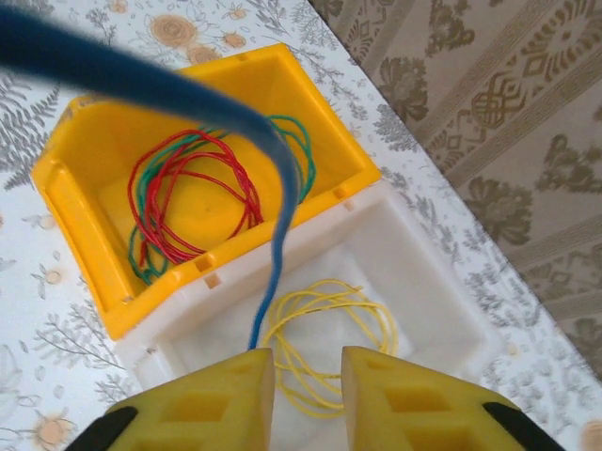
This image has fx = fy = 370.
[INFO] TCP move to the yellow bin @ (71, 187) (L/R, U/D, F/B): left: 13.7 cm / up: 0.1 cm / forward: 13.5 cm
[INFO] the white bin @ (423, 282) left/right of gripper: right
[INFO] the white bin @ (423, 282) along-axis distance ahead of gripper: 12.1 cm
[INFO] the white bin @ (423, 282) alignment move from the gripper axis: right: 7.4 cm / down: 5.6 cm
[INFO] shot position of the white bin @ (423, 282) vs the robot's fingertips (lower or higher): higher
